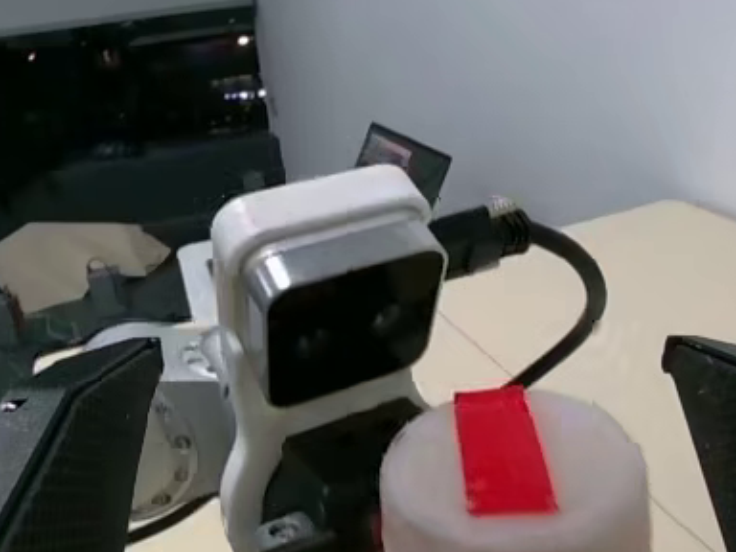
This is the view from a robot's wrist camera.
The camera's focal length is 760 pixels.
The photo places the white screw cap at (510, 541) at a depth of 94 mm.
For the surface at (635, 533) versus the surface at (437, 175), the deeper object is the surface at (437, 175).
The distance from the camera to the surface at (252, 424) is 172 mm.
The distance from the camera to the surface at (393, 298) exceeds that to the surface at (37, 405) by 85 mm.
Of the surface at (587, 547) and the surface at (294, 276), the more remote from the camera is the surface at (294, 276).
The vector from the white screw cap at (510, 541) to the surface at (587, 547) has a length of 10 mm.
